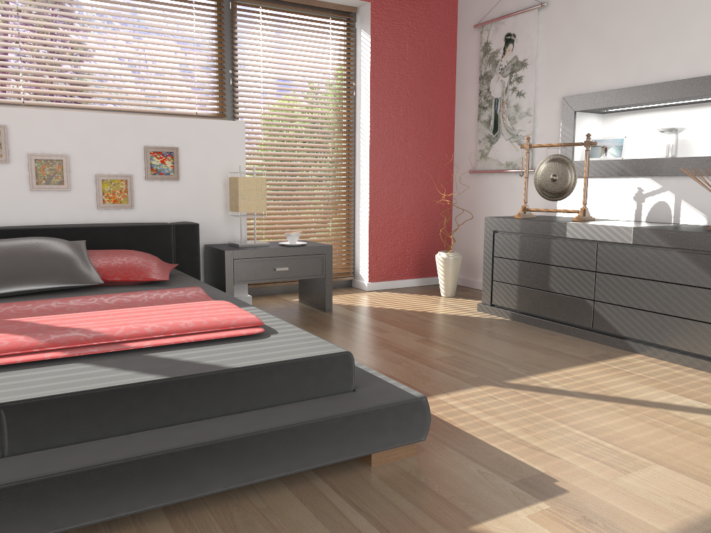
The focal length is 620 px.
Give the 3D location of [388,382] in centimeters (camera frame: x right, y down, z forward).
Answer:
(10, 37, 193)

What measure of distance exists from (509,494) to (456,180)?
3601 mm

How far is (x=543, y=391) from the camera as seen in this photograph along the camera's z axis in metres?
2.42

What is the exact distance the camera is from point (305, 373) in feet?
5.80

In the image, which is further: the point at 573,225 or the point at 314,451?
the point at 573,225

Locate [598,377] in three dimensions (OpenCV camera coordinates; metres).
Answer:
(1.03, 0.47, 2.61)

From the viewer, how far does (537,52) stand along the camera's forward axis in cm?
415

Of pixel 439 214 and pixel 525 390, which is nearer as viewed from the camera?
pixel 525 390

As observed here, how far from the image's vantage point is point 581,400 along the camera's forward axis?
233 cm

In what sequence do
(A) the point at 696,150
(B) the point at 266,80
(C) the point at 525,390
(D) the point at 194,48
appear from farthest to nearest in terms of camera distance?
1. (B) the point at 266,80
2. (D) the point at 194,48
3. (A) the point at 696,150
4. (C) the point at 525,390

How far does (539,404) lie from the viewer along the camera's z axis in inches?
89.9

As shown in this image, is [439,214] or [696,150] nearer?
[696,150]

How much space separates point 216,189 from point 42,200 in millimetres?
994

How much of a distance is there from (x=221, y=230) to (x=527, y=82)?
7.54 ft

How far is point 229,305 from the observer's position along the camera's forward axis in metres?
2.26

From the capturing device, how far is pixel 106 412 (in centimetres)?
150

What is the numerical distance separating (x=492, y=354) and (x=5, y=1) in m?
3.33

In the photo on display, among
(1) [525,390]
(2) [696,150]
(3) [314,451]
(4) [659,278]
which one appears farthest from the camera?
(2) [696,150]

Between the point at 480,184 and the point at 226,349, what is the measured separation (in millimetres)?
3278

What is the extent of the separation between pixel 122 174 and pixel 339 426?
2.55 m

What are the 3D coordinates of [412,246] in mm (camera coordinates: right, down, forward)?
(452, -162, 4859)

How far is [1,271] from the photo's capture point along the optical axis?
8.68 ft

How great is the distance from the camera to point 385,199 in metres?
4.68
